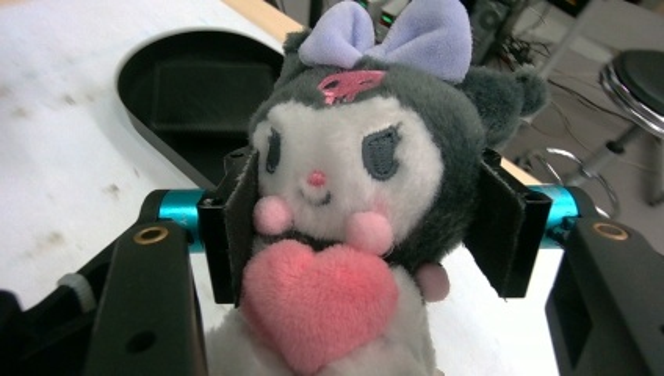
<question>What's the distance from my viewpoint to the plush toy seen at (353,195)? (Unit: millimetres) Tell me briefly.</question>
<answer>From the viewpoint of this photo, the plush toy seen at (353,195) is 87 mm away.</answer>
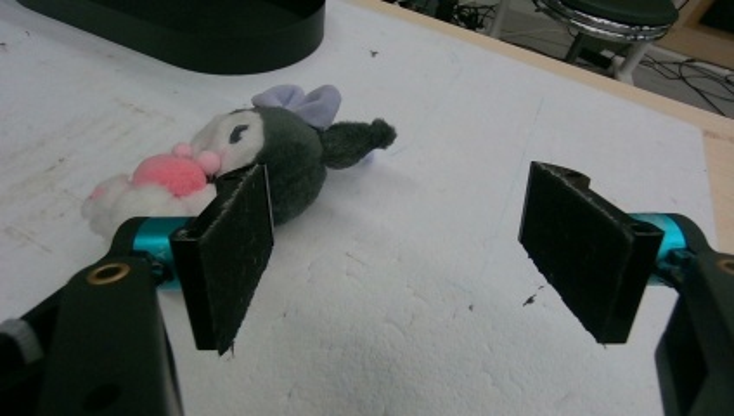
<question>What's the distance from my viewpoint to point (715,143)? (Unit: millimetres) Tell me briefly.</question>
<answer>From the viewpoint of this photo, point (715,143) is 290 mm away.</answer>
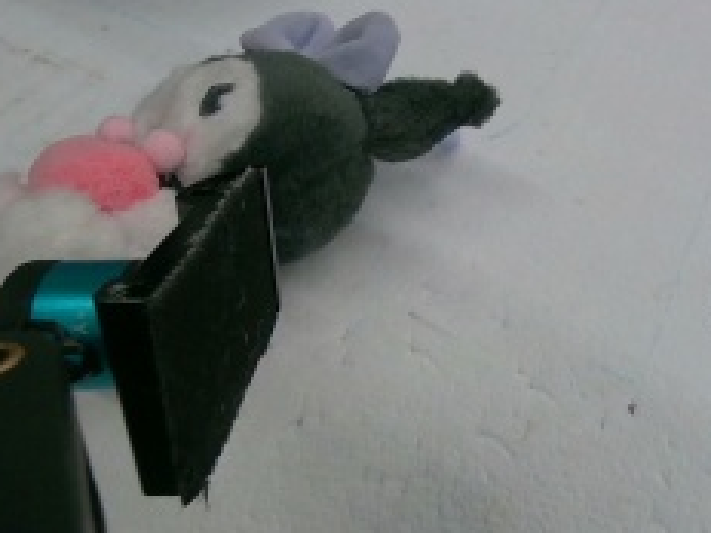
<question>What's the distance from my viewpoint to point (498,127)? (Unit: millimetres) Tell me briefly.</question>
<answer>From the viewpoint of this photo, point (498,127) is 237 mm away.</answer>
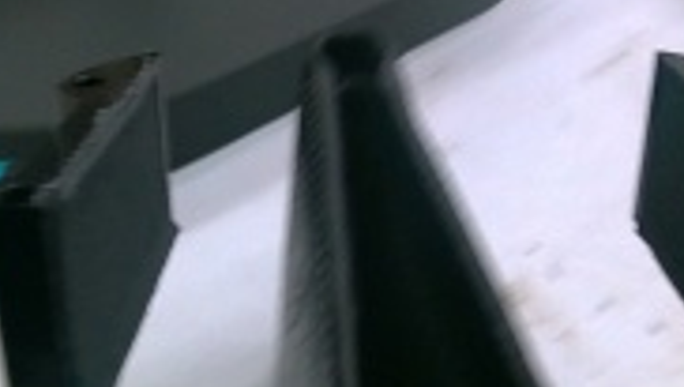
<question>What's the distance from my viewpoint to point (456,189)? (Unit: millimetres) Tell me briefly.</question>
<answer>From the viewpoint of this photo, point (456,189) is 259 mm away.</answer>
